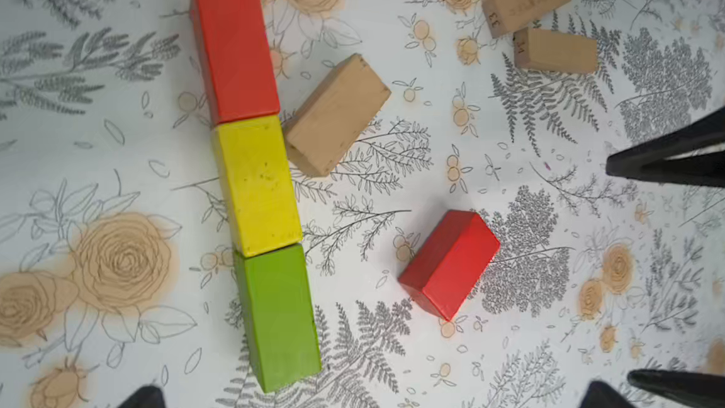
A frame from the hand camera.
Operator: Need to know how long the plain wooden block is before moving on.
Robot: 6.3 cm
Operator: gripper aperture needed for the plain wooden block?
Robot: 3.2 cm
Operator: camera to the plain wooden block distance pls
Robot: 21.9 cm
